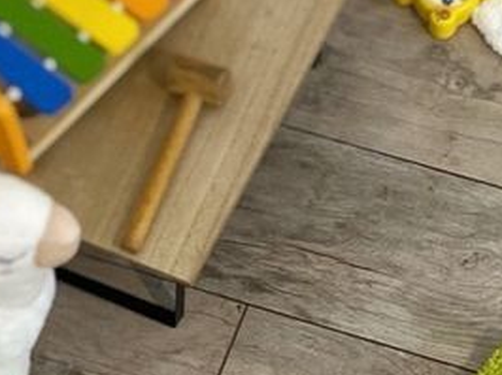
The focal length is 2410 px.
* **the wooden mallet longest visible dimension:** 18cm.
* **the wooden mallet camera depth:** 209cm.
